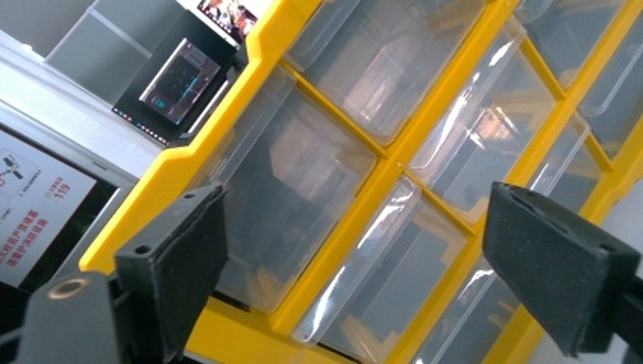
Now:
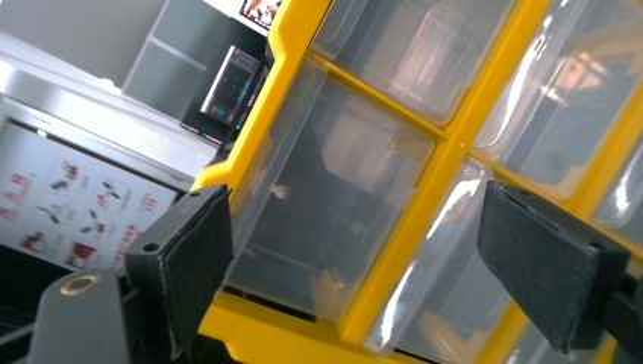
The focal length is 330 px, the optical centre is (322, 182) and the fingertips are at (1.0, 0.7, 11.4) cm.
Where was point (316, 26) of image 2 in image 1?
[291, 39]
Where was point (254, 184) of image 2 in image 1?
[213, 170]
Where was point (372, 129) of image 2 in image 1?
[321, 141]
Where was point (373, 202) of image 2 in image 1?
[313, 210]
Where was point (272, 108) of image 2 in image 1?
[241, 105]
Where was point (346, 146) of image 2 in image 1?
[294, 154]
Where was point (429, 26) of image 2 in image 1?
[382, 60]
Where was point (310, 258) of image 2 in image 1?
[248, 255]
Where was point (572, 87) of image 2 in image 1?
[489, 133]
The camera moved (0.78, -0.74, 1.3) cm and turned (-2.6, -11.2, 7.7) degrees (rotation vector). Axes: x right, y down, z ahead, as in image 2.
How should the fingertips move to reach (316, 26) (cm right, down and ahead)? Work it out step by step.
In image 1: (291, 39)
Lens distortion: small
With the camera's turn undone = (291, 39) rotated by (2.6, 11.2, -7.7) degrees = (335, 23)
Shift in x = 335 - 316 = 19 px
Pixels from centre = 335 - 322 = 13 px
Depth = (focal length * move right - pixels from centre * move ahead) / shift = (330 * 0.78 - 13 * 1.3) / 19 = (257.4 - 16.9) / 19 = 240.5 / 19 = 12.7 cm
Right of the camera = (x - centre x) * depth / focal length = (316 - 322) * 12.7 / 330 = -0.2 cm
Down from the camera = (y - centre y) * depth / focal length = (26 - 182) * 12.7 / 330 = -6.0 cm
From the fingertips = (right, down, depth) - fingertips = (-0.2, -6.0, 12.7) - (1.0, 0.7, 11.4) = (-1.2, -6.7, 1.3) cm
Would the fingertips close on that exact spot? no
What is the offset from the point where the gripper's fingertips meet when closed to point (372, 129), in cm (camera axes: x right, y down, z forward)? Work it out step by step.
In image 1: (321, 141)
Lens distortion: small, but the shift is too small to rely on once the turn is undone
Depth by eye ~ 16.2 cm
Right of the camera = (x - centre x) * depth / focal length = (372 - 322) * 16.2 / 330 = 2.5 cm
Down from the camera = (y - centre y) * depth / focal length = (129 - 182) * 16.2 / 330 = -2.6 cm
From the fingertips = (right, down, depth) - fingertips = (2.5, -2.6, 16.2) - (1.0, 0.7, 11.4) = (1.5, -3.3, 4.8) cm
Would the fingertips close on that exact spot? no
